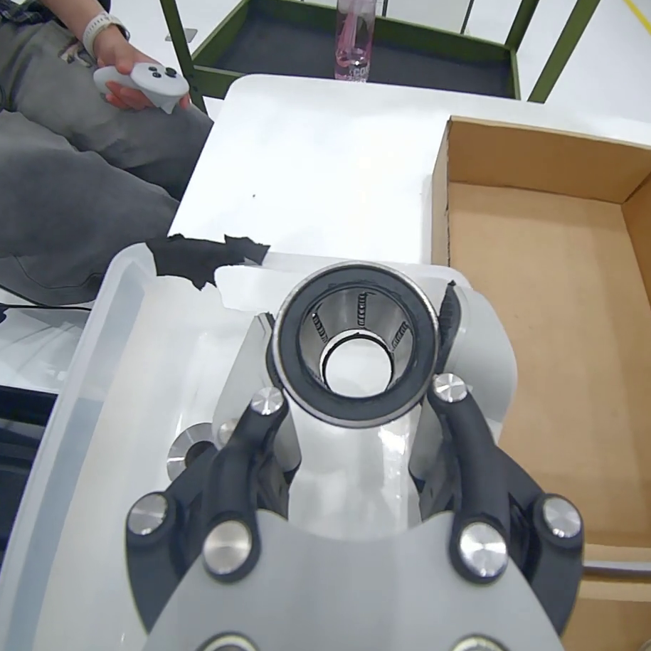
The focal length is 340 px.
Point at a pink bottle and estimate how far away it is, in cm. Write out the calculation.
Pixel: (351, 18)
Endpoints: (336, 16), (375, 18)
Span in the image = √((375 − 336)² + (18 − 16)²) = 39 px
Physical span ≈ 7.3 cm
Depth = focal length × physical span ÷ span in the image = 340 × 7.3 ÷ 39 = 63.6 cm
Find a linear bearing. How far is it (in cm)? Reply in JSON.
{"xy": [354, 351], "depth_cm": 26.8}
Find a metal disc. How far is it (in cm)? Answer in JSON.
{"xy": [183, 447], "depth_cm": 18.7}
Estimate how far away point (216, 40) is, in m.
0.693
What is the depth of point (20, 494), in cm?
45.7
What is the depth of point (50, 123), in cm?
43.6
